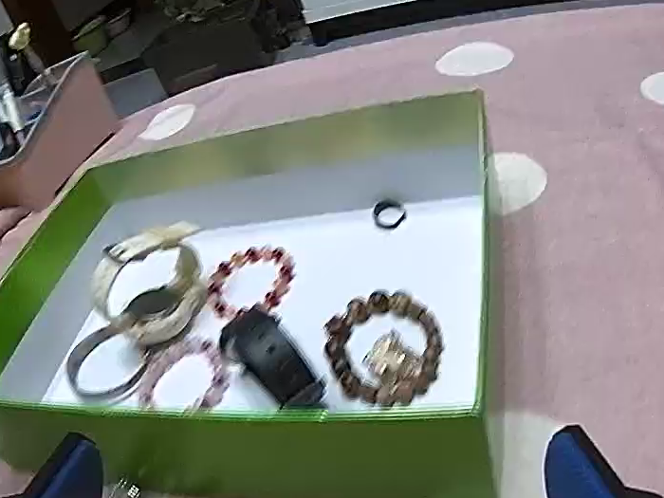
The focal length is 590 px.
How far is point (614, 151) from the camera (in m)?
0.344
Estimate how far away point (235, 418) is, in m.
0.185
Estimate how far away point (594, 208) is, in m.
0.312
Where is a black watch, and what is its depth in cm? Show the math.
Position in the image: (253, 337)
Edges: (232, 318), (321, 402)
Span in pixels = √((321 - 232)² + (402 - 318)²) = 122 px
Actual span ≈ 5.3 cm
Depth = focal length · actual span / span in pixels = 590 · 5.3 / 122 = 25.6 cm
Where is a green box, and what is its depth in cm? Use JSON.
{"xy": [380, 456], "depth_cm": 18.5}
